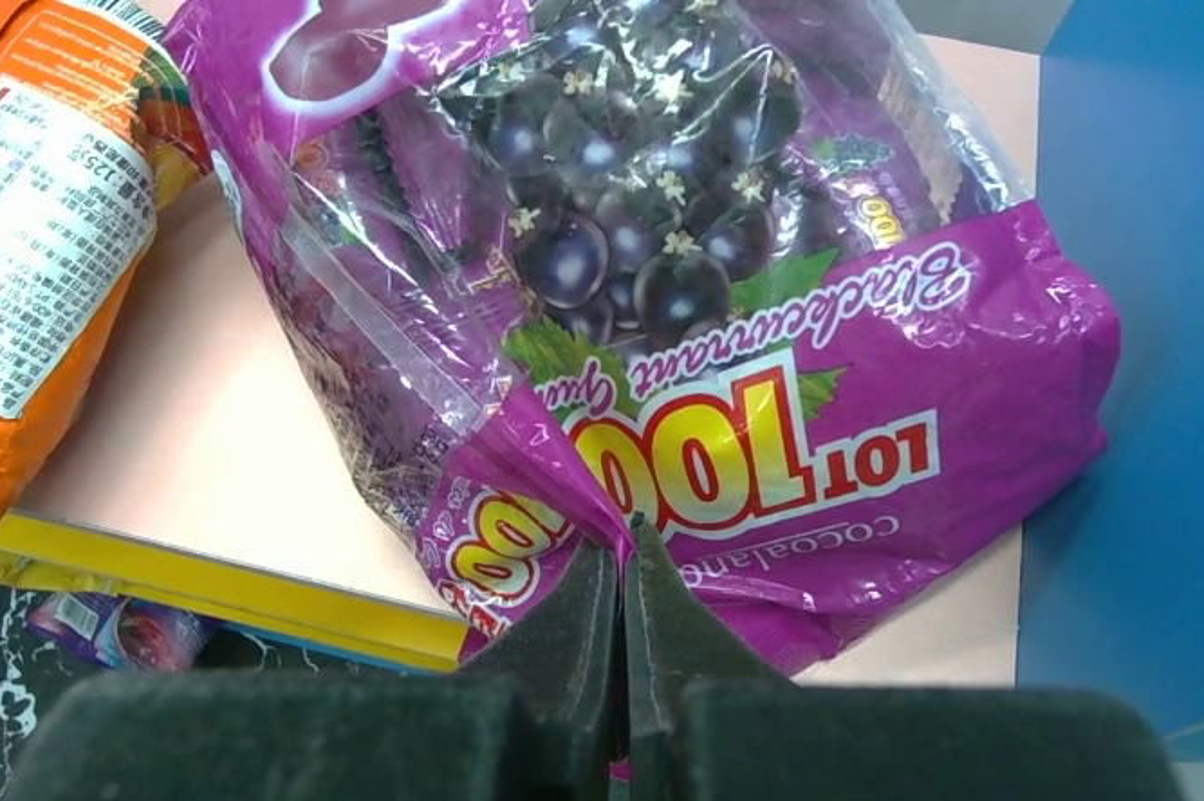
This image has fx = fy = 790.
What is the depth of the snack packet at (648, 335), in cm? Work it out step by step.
Real span ≈ 14.5 cm
Endpoints: (289, 335), (1116, 335)
Apparent span = 1116 − 289 = 827 px
Distance = focal length × real span ÷ apparent span = 790 × 14.5 ÷ 827 = 13.9 cm
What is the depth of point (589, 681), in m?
0.078
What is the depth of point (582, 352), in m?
0.134
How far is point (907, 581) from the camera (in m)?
0.152
